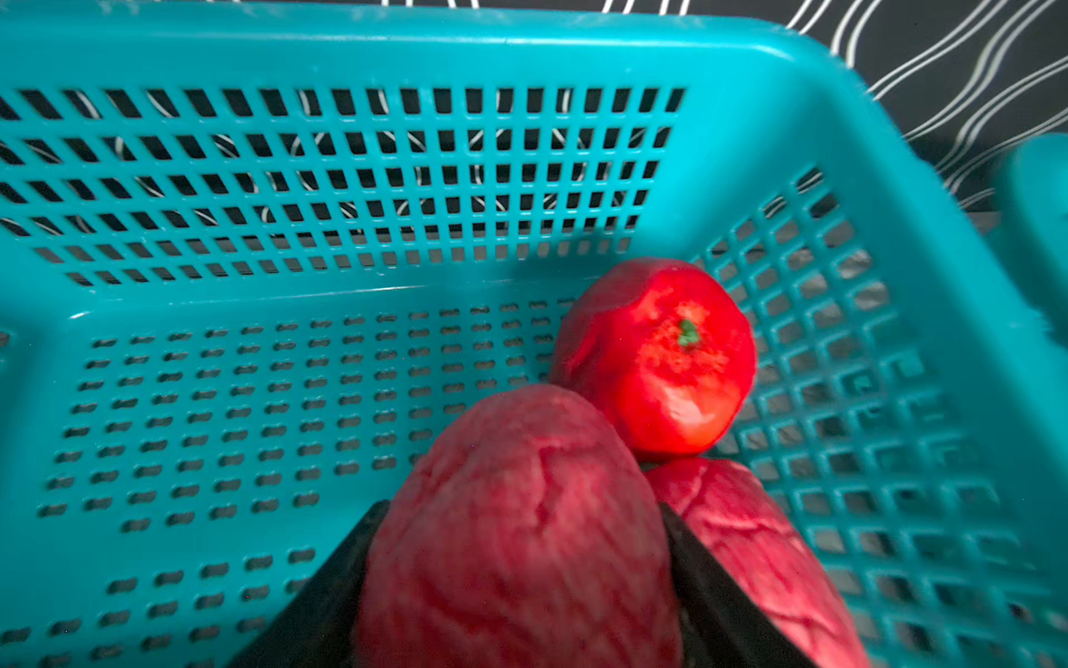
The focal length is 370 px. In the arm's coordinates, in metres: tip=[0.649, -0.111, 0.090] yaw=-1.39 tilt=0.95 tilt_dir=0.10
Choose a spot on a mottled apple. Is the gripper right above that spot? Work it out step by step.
Mottled apple: pixel (515, 463)
Spot straight below the gripper: (527, 526)
Offset right in the image ~ -0.006 m
Offset up in the image ~ 0.010 m
Image right, in the arm's axes = (cos(yaw), sin(yaw)) = (cos(-1.39), sin(-1.39)) = (0.180, -0.984)
Image up, in the arm's axes = (-sin(yaw), cos(yaw)) = (0.984, 0.180)
Move = offset right * image right + offset up * image up = -0.006 * (0.180, -0.984) + 0.010 * (0.984, 0.180) = (0.009, 0.008) m
Target = tip + move = (0.649, -0.111) + (0.009, 0.008) = (0.658, -0.103) m
Distance to move = sqrt(0.009**2 + 0.008**2) = 0.012 m
Lined up (within 0.02 m)? 0.012 < 0.02, so yes
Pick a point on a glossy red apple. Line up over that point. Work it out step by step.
Glossy red apple: pixel (657, 357)
Spot straight below the gripper: (527, 526)
Offset right in the image ~ 0.040 m
Offset up in the image ~ 0.043 m
Image right, in the arm's axes = (cos(yaw), sin(yaw)) = (cos(-1.39), sin(-1.39)) = (0.180, -0.984)
Image up, in the arm's axes = (-sin(yaw), cos(yaw)) = (0.984, 0.180)
Move = offset right * image right + offset up * image up = 0.040 * (0.180, -0.984) + 0.043 * (0.984, 0.180) = (0.050, -0.032) m
Target = tip + move = (0.649, -0.111) + (0.050, -0.032) = (0.699, -0.143) m
Distance to move = sqrt(0.050**2 + (-0.032)**2) = 0.059 m
Lined up already (within 0.02 m)? 0.059 >= 0.02, so no
